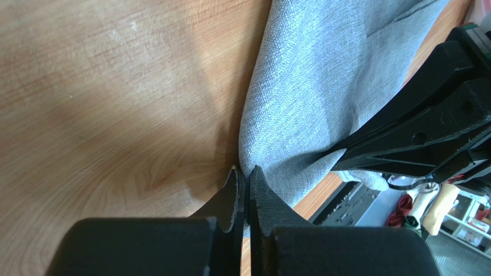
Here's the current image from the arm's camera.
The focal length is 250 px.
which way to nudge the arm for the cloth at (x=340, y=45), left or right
That's right.
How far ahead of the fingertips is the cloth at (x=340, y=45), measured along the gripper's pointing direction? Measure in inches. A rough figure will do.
Approximately 3 in.
